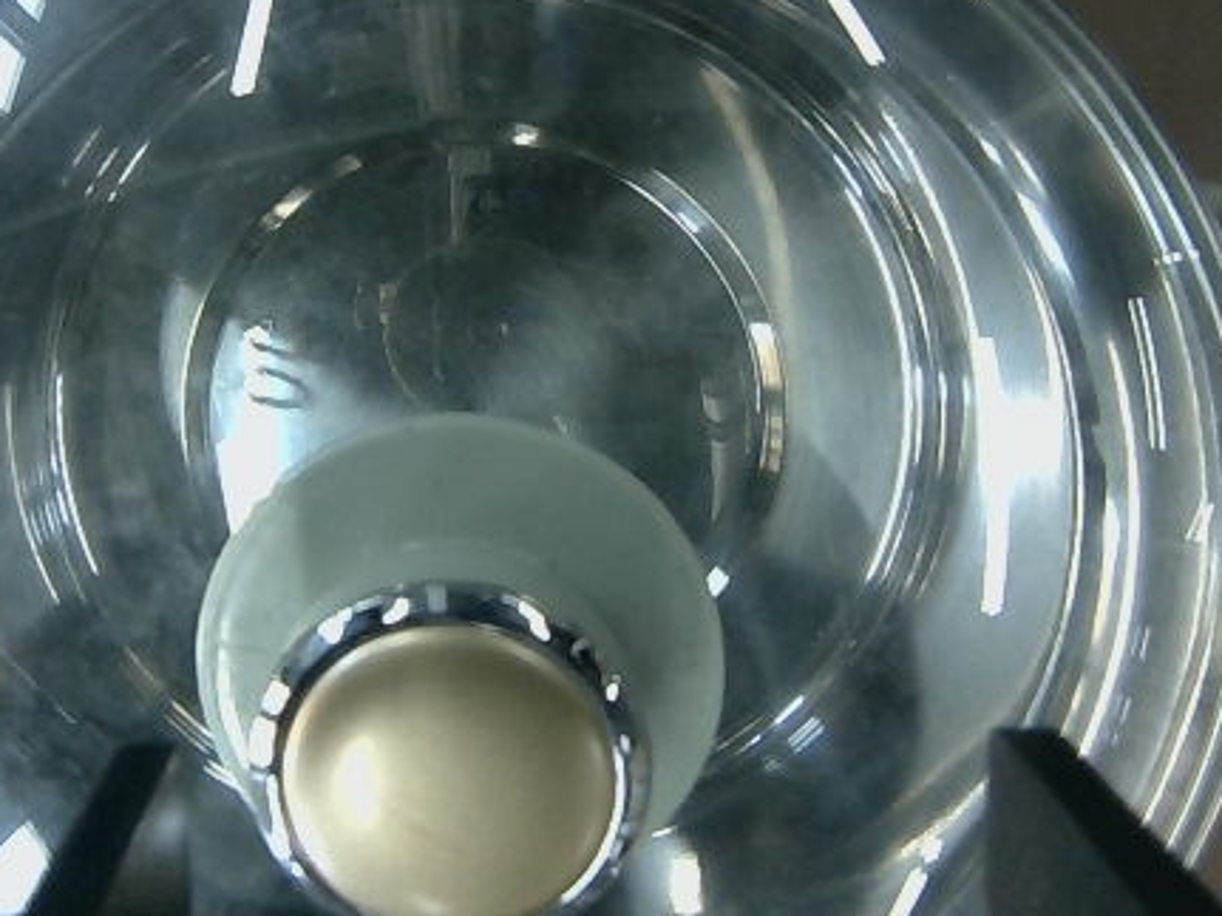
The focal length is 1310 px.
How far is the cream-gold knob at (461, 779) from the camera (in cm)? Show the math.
True size: about 3.6 cm
Endpoints: (282, 779), (625, 779)
Size in pixels = 625 - 282 = 343 px
Depth = focal length * true size / size in pixels = 1310 * 3.6 / 343 = 13.7 cm
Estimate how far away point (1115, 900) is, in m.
0.109
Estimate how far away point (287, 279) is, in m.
0.273
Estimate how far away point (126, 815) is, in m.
0.121
